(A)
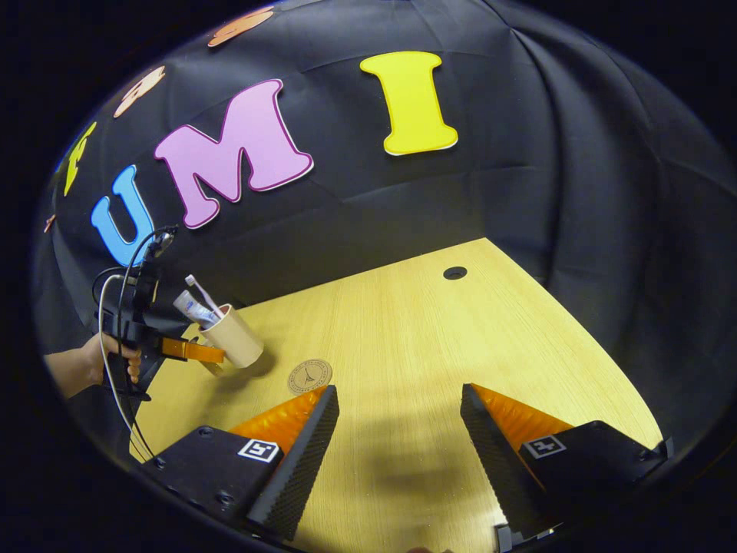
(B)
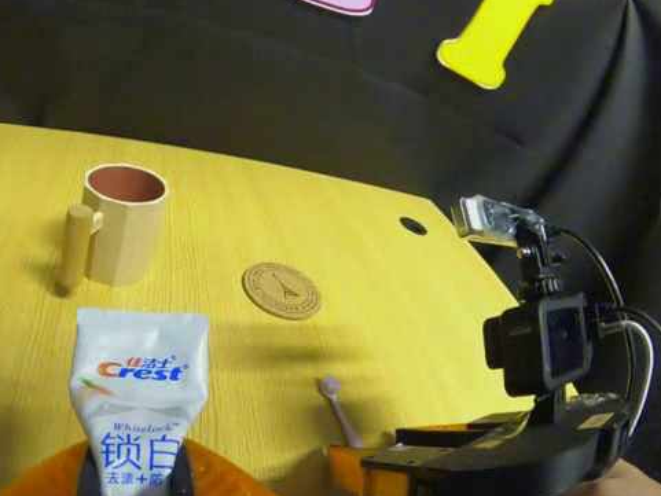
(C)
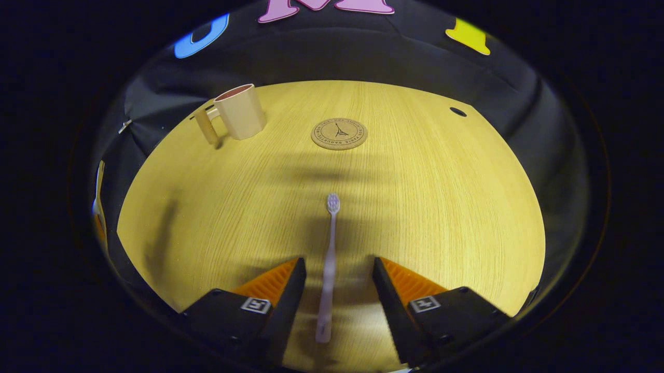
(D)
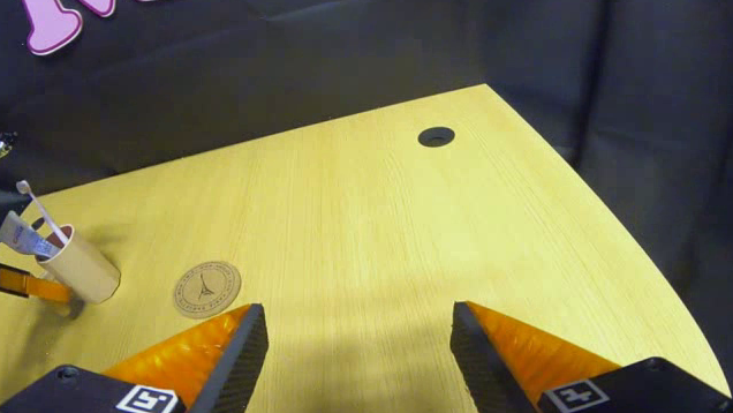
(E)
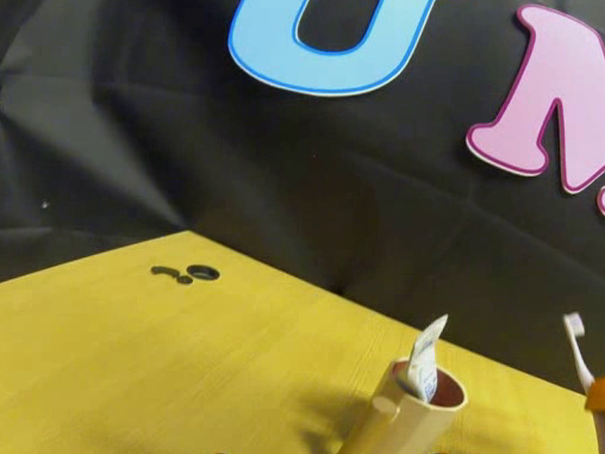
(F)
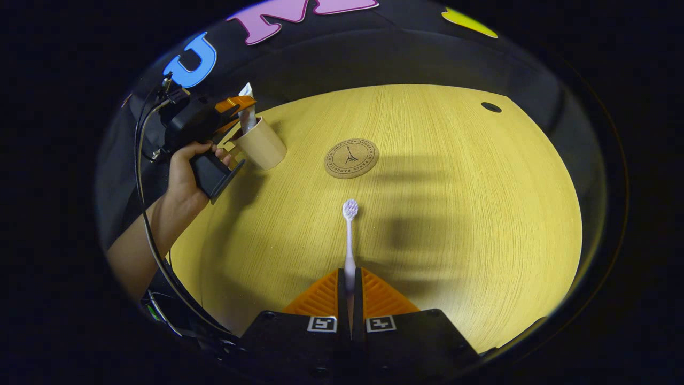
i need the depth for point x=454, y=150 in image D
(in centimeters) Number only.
49
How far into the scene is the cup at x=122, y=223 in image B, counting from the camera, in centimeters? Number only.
34
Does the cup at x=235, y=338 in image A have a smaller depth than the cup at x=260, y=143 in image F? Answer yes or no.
no
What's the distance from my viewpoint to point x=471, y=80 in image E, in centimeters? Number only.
45
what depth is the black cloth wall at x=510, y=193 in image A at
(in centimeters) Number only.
51
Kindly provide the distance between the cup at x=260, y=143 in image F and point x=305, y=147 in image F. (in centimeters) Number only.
9
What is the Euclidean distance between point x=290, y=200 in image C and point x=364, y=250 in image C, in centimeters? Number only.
10
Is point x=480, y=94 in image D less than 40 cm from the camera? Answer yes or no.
no
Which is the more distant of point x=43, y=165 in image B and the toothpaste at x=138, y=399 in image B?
point x=43, y=165 in image B
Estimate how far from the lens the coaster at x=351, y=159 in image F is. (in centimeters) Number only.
27
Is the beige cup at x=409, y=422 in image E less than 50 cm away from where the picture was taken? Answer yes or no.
yes
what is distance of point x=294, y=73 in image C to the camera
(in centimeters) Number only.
42
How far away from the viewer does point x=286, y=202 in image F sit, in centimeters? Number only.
26
